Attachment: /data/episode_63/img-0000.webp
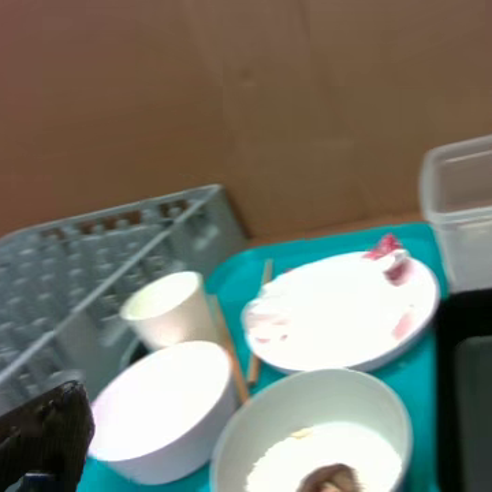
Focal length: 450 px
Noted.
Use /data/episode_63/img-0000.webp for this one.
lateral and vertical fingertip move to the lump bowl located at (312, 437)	right: 1 cm, down: 18 cm
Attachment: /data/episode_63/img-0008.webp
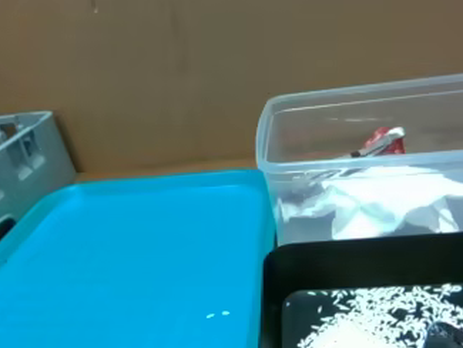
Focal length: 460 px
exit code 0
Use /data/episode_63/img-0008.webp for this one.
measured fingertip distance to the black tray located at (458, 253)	31 cm
